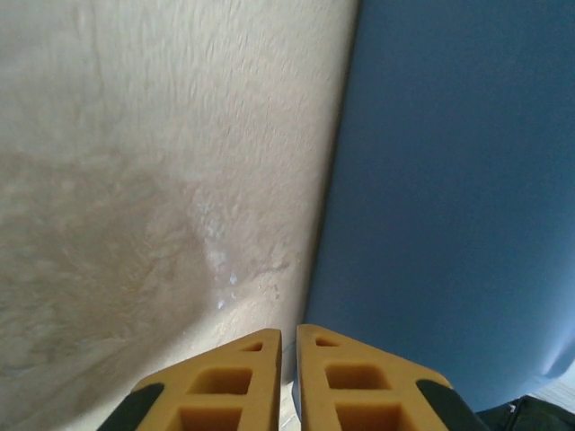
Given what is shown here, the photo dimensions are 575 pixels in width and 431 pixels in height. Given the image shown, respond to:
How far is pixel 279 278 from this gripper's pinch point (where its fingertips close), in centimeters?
2.6

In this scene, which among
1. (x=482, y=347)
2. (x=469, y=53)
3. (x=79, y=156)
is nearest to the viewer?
(x=79, y=156)

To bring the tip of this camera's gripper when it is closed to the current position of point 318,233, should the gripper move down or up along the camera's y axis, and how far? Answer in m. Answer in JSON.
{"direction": "up", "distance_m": 0.027}

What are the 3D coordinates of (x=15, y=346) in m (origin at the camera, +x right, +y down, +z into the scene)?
(-0.050, 0.025, 0.064)

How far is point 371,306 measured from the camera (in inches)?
4.65

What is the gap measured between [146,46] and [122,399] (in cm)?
8.1

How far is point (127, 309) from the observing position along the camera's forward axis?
0.258 feet

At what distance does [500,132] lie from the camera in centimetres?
8.7

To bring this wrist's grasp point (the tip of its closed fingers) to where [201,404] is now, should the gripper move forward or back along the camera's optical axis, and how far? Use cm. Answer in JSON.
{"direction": "back", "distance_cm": 3.5}

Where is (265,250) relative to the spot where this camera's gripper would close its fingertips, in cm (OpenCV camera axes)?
(-0.6, -2.3, 1.2)

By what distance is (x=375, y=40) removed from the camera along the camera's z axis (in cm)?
9.4

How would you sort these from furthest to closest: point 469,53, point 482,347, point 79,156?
point 482,347
point 469,53
point 79,156

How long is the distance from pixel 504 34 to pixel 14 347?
0.12 meters

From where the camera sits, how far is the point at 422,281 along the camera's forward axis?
0.354ft

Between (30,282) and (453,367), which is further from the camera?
(453,367)

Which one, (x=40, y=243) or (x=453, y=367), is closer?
(x=40, y=243)

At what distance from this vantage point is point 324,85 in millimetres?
100

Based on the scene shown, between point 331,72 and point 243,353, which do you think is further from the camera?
point 331,72

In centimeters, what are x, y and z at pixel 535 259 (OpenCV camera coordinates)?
(6.9, 1.2, 9.4)

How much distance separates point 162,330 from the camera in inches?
3.46

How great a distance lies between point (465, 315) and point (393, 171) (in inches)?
1.96

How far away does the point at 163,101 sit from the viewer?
0.225 feet

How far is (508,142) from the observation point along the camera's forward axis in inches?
3.42

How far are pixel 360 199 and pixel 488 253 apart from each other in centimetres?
3.9

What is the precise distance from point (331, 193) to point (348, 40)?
4.6 centimetres

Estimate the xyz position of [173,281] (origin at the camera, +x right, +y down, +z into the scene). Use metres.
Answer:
(-0.027, 0.017, 0.085)
